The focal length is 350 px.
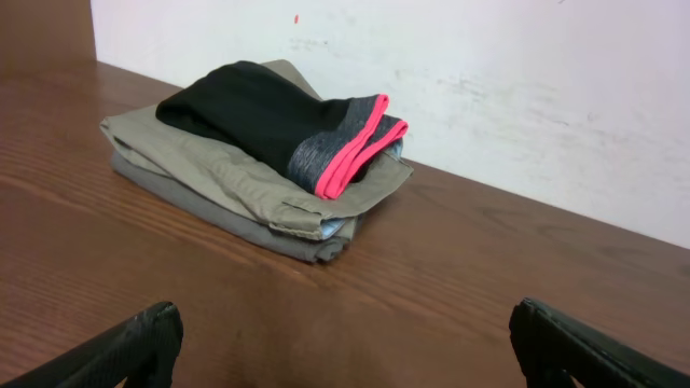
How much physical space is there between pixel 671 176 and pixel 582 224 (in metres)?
0.15

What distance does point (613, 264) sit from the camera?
508mm

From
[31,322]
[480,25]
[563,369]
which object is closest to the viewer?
[563,369]

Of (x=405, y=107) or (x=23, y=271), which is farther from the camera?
(x=405, y=107)

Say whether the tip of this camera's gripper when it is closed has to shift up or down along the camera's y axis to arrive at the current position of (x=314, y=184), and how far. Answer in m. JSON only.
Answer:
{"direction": "up", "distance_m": 0.043}

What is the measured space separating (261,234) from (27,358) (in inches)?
7.04

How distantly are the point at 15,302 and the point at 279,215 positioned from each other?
0.19 metres

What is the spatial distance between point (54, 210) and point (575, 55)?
2.190 ft

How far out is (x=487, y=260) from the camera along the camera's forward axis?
0.43m

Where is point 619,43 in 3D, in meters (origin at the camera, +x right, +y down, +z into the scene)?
(0.383, -0.214, 0.489)

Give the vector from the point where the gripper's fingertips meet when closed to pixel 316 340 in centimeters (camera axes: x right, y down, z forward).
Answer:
(-2.4, 8.3, 18.6)

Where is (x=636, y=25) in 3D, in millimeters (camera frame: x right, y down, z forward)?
(396, -233, 476)

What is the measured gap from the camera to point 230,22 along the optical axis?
559 millimetres

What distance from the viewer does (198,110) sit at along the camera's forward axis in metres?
0.36

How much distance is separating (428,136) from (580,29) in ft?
0.84

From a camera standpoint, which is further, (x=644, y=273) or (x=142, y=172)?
(x=644, y=273)

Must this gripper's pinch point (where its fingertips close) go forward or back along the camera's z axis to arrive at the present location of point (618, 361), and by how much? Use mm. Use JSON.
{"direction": "back", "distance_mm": 34}

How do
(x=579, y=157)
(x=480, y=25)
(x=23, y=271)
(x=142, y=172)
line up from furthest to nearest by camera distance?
(x=579, y=157), (x=480, y=25), (x=142, y=172), (x=23, y=271)

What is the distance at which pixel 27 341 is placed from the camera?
0.23 metres

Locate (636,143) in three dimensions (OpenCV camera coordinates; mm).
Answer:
(460, -81, 551)

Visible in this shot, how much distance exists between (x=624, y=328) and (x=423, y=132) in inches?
14.89

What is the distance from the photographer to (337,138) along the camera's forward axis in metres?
0.38

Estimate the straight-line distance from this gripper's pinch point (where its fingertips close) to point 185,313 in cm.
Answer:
22.3

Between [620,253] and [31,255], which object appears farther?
[620,253]

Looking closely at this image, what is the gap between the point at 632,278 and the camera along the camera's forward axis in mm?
490

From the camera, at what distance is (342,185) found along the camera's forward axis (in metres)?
0.37

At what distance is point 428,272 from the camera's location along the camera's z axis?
38.6 cm
